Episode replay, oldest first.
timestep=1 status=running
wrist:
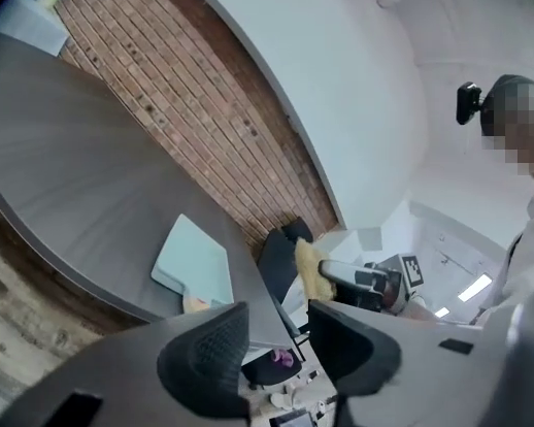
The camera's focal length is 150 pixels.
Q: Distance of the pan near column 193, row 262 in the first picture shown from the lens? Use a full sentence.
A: In camera coordinates, the pan near column 193, row 262 in the first picture shown has a depth of 0.272 m.
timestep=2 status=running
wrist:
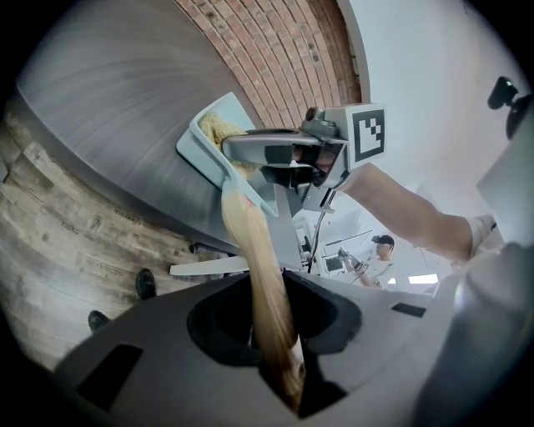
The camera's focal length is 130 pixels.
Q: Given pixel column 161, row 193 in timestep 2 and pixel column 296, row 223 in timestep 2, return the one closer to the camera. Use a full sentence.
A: Comparing pixel column 161, row 193 in timestep 2 and pixel column 296, row 223 in timestep 2, the smaller distance from the camera belongs to pixel column 161, row 193 in timestep 2.
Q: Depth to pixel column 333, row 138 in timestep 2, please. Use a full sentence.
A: The range from the camera to pixel column 333, row 138 in timestep 2 is 0.105 m.
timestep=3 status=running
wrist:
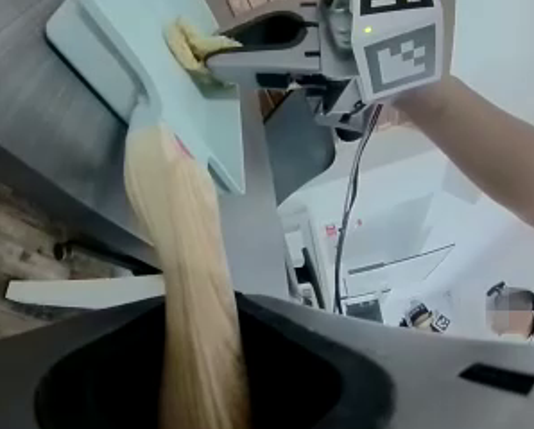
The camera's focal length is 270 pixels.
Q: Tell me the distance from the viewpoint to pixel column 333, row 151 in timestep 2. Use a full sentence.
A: The camera sees pixel column 333, row 151 in timestep 2 at a depth of 0.115 m.
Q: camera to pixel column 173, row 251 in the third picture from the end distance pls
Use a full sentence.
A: By my estimate, pixel column 173, row 251 in the third picture from the end is 0.243 m from the camera.
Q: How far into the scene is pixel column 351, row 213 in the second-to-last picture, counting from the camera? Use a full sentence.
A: From where the picture was taken, pixel column 351, row 213 in the second-to-last picture is about 1.634 m away.
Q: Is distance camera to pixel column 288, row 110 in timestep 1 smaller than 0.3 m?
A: No.
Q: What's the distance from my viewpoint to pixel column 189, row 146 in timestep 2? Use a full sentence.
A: From where the picture was taken, pixel column 189, row 146 in timestep 2 is about 0.083 m away.
